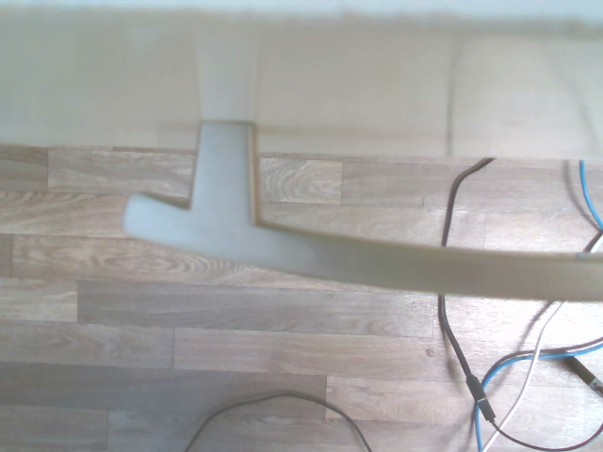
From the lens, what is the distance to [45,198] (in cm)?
86.3

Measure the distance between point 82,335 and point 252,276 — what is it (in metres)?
0.274

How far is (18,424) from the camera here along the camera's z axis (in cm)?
89.0

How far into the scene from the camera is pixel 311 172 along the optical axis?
856mm

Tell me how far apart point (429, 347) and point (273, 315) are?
24.0 centimetres

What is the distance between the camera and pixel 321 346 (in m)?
0.870

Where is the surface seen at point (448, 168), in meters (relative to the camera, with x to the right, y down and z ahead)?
(0.218, -0.080, 0.852)

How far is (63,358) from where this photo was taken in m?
0.880

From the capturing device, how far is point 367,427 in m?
0.877

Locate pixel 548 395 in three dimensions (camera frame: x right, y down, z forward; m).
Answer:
(0.371, 0.263, 0.869)

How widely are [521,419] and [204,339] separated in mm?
495

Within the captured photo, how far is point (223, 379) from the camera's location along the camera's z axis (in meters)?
0.876

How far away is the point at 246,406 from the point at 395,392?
22.8 centimetres

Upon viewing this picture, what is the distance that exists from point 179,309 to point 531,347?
0.535 metres

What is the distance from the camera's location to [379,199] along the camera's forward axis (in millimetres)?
857

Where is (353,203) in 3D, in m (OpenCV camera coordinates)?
(0.077, -0.027, 0.858)

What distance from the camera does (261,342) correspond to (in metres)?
0.871

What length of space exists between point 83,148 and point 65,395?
378 mm
